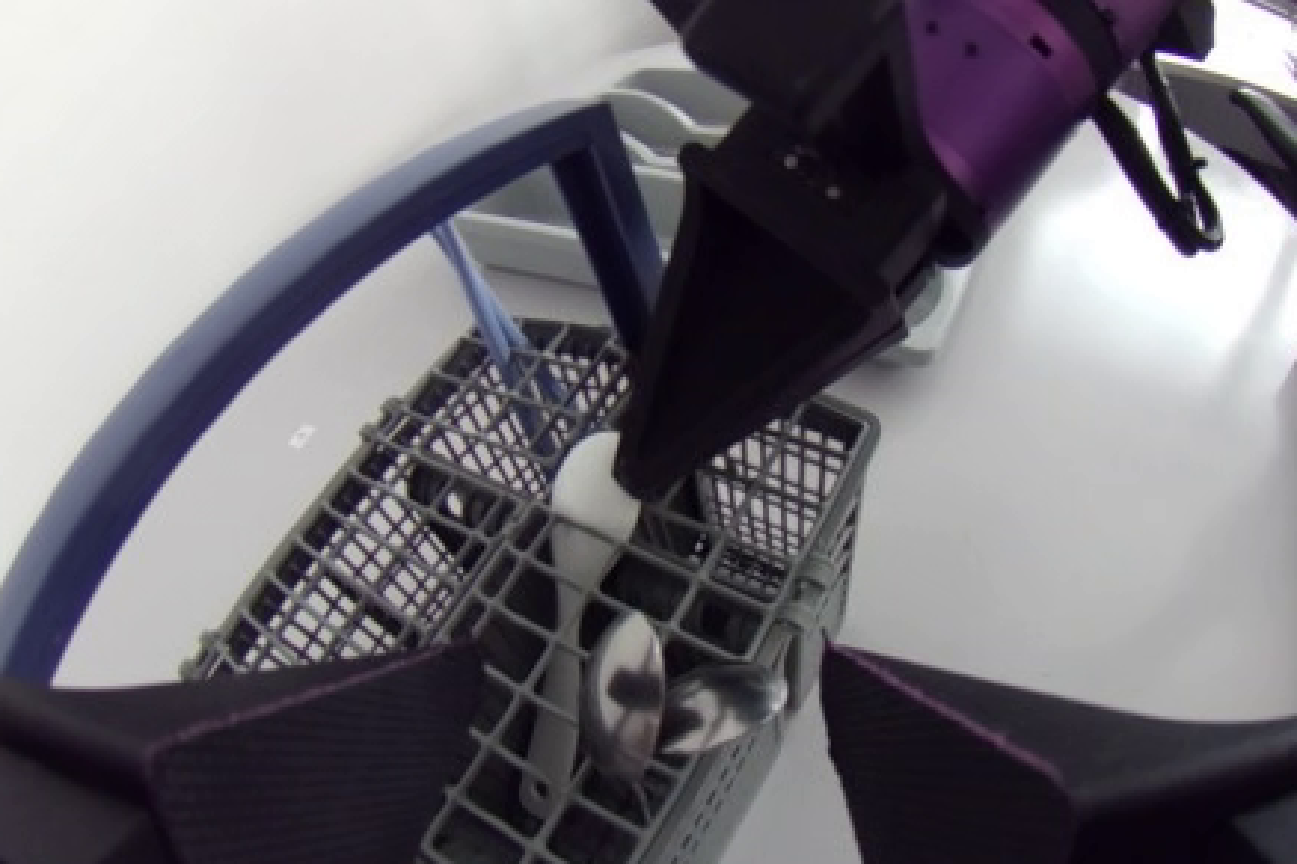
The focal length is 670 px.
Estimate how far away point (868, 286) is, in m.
0.106
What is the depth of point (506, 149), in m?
0.113
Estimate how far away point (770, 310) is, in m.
0.129
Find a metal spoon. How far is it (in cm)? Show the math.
Position in the image: (725, 699)
Edges: (664, 724), (784, 681)
Size in pixels = √((784 - 664)² + (724 - 681)²) = 127 px
Physical size ≈ 2.3 cm
Depth = focal length · physical size / size in pixels = 670 · 2.3 / 127 = 12.1 cm
